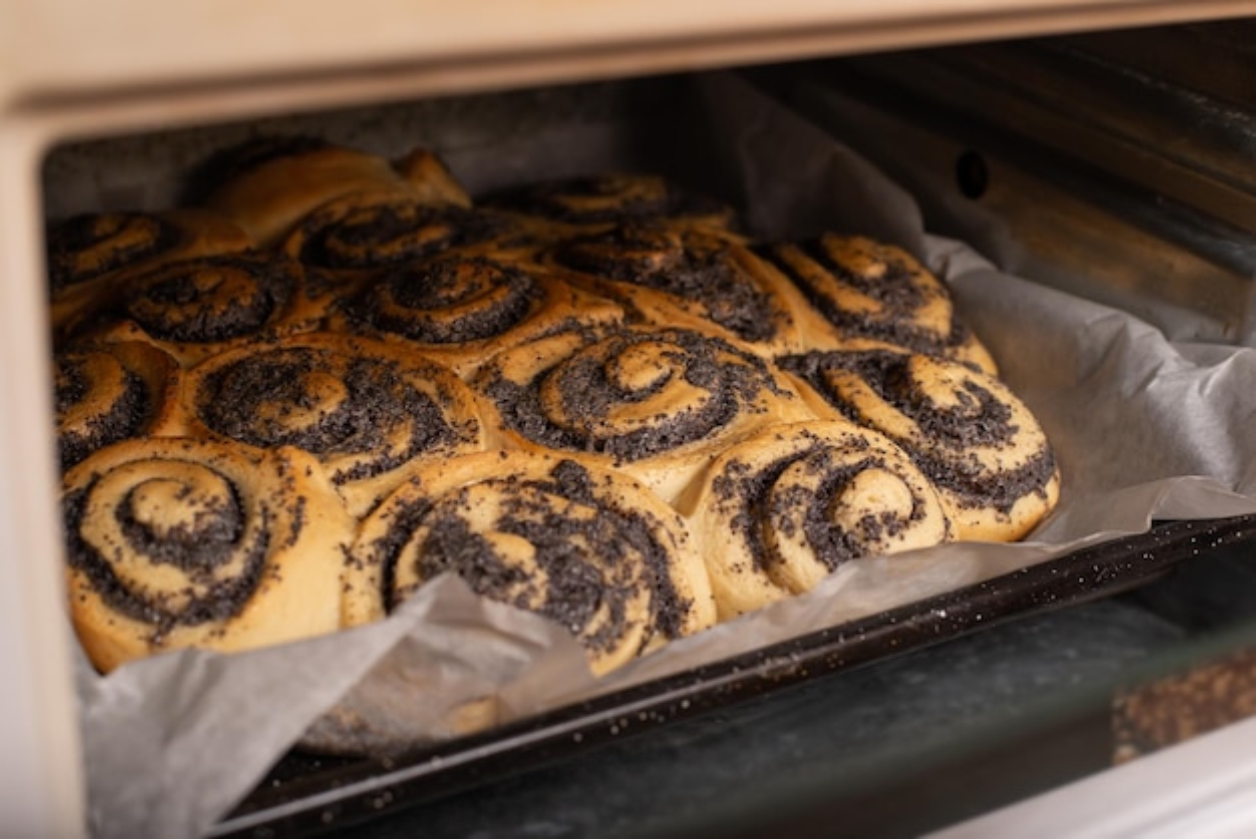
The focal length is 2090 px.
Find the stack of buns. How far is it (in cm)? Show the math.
Position in the image: (498, 406)
Edges: (57, 398), (1036, 422)
Apparent span = sqrt((1036 - 57)^2 + (422 - 398)^2) = 979 px
Physical span: about 29.0 cm
Distance = focal length * physical span / apparent span = 2090 * 29.0 / 979 = 61.9 cm
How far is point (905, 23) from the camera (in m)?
0.425
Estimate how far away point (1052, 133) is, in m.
0.703
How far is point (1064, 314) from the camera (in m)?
0.700
